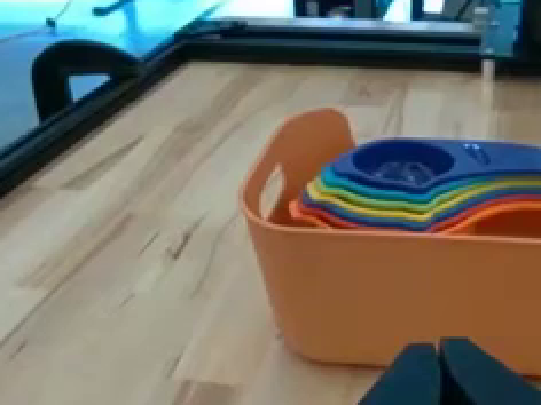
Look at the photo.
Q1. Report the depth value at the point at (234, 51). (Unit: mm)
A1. 862

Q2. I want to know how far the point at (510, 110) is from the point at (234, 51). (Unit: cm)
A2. 33.6

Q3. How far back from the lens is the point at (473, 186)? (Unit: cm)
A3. 36.4

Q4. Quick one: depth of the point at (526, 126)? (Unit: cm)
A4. 61.9

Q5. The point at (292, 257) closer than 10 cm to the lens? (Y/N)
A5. N

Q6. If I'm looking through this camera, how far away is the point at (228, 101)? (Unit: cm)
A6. 73.8

